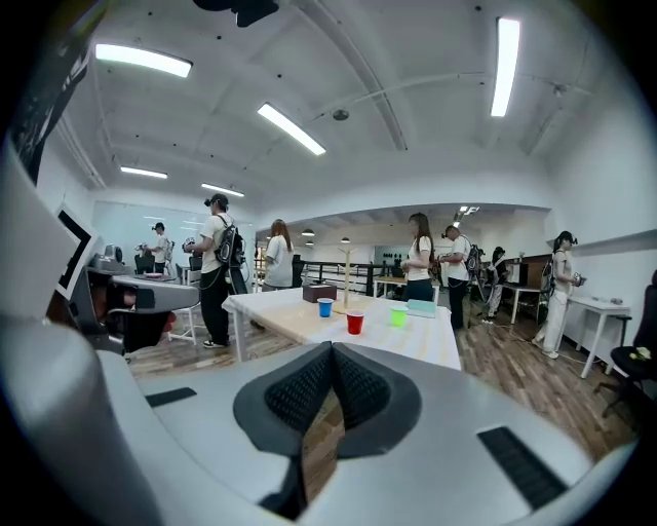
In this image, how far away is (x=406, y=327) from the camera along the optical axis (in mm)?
665

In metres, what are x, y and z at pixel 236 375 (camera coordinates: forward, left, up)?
(0.052, 0.042, -0.047)

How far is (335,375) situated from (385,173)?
330.0cm

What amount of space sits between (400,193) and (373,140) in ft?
4.251

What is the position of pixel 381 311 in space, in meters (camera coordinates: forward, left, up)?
(0.882, -0.289, -0.273)

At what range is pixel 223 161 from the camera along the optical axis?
2853 mm

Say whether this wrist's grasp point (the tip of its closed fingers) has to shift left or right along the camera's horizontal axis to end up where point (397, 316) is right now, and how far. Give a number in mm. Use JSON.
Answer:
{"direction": "right", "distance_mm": 311}

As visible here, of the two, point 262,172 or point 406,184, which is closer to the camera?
point 406,184

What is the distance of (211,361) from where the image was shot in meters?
1.262

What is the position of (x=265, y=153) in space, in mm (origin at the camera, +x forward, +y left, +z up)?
(2874, 1519, 2533)

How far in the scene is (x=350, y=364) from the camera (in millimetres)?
84

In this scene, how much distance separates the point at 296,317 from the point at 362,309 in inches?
15.85

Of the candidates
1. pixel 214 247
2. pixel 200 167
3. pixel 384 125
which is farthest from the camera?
pixel 200 167

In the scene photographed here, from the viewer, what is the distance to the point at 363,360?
3.14 inches

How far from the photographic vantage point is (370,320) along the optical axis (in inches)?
29.81

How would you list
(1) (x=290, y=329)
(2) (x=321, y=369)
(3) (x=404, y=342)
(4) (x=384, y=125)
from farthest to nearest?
(4) (x=384, y=125)
(1) (x=290, y=329)
(3) (x=404, y=342)
(2) (x=321, y=369)

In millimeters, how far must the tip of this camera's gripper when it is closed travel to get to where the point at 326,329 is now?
581

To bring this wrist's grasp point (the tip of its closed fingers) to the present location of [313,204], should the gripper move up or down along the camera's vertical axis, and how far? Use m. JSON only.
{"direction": "up", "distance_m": 1.586}

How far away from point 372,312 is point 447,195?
2.529m

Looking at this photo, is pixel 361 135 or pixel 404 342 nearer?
pixel 404 342

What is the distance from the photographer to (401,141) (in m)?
2.260

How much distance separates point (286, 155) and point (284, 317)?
372.5 cm

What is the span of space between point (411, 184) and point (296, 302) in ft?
9.030

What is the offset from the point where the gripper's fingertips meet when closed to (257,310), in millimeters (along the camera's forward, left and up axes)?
(682, 411, -193)

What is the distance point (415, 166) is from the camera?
2.308 m

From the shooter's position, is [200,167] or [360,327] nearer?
[360,327]

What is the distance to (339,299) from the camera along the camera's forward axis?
1112mm
